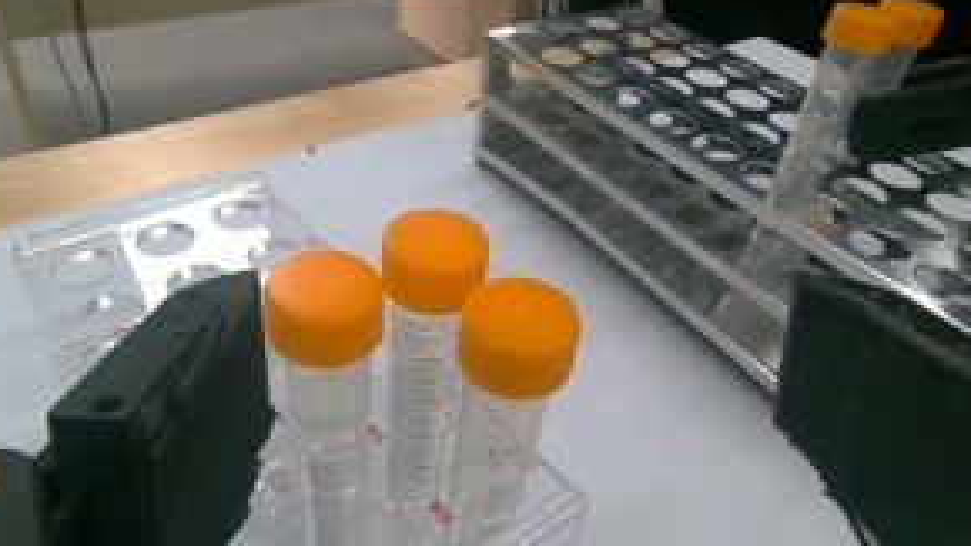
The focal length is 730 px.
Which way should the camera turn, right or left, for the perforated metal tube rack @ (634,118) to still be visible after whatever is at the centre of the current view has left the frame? right
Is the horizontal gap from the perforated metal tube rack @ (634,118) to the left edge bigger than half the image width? yes
